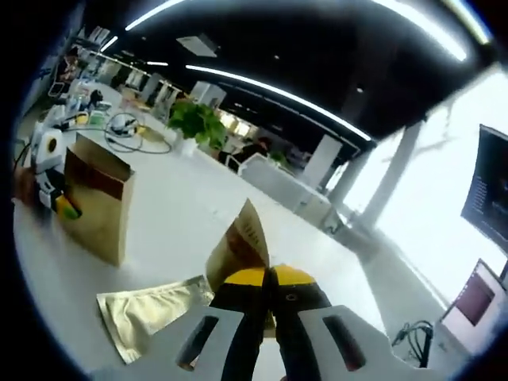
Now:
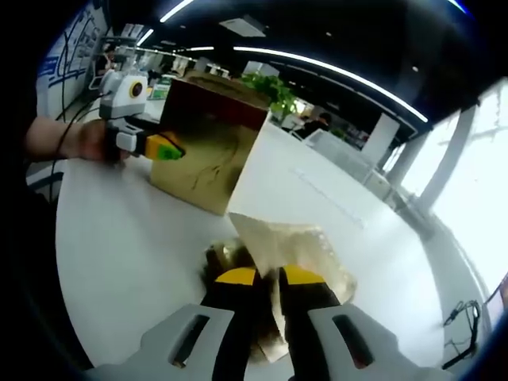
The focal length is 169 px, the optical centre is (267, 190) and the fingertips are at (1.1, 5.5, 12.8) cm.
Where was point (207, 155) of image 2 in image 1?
[95, 218]
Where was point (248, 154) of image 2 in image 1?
[119, 219]
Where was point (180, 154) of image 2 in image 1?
[77, 215]
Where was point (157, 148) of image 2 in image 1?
[63, 208]
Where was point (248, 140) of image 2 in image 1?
[116, 208]
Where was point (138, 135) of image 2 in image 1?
[51, 194]
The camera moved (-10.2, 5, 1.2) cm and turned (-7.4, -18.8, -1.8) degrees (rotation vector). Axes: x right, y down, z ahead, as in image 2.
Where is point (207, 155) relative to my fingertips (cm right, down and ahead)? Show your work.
Same point in image 1: (95, 218)
Lens distortion: too large to triangulate
Depth by eye ≈ 18.6 cm
Right of the camera ≈ -7.0 cm
Down from the camera ≈ -4.1 cm
Offset = (right, down, depth) - fingertips = (-7.0, -4.1, 18.6) - (1.1, 5.5, 12.8) = (-8.1, -9.6, 5.8) cm
Is that point where the fingertips would close? no
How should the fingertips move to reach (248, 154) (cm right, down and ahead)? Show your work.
Same point in image 1: (119, 219)
Lens distortion: too large to triangulate
Depth by eye ≈ 18.5 cm
Right of the camera ≈ -2.2 cm
Down from the camera ≈ -4.1 cm
Offset = (right, down, depth) - fingertips = (-2.2, -4.1, 18.5) - (1.1, 5.5, 12.8) = (-3.3, -9.6, 5.7) cm
Is that point where the fingertips would close? no
